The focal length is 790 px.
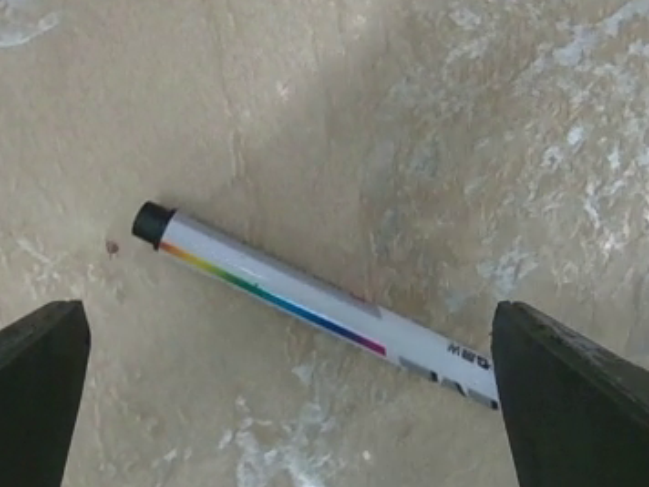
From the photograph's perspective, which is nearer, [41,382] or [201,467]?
[41,382]

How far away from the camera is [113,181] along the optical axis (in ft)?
0.602

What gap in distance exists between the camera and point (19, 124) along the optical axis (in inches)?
7.18

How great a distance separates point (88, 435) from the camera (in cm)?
19.5

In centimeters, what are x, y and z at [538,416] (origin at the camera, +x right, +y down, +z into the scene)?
(3.1, 2.5, 11.9)

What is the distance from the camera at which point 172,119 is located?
18.0 centimetres

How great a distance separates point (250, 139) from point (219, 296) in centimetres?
3.8

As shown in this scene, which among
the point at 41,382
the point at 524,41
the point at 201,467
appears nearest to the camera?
the point at 41,382

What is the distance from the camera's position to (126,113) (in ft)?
0.592

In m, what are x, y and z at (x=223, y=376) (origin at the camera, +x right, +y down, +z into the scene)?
(-0.024, 0.031, 0.190)

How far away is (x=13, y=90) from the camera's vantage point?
0.594 feet

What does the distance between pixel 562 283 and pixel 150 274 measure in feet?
0.312

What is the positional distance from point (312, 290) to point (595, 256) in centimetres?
6.4

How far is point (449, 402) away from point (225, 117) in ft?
0.276

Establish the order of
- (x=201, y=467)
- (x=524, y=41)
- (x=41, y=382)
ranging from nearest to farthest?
(x=41, y=382) < (x=524, y=41) < (x=201, y=467)

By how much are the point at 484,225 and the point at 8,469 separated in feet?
0.372

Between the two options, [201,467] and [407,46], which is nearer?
[407,46]

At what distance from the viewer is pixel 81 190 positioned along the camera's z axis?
0.184 metres

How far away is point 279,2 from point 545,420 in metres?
0.107

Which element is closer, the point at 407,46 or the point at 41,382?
the point at 41,382

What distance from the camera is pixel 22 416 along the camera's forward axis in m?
0.111

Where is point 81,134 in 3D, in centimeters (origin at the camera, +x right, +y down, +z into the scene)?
(-5.7, -2.6, 18.2)

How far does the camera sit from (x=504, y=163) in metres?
0.178
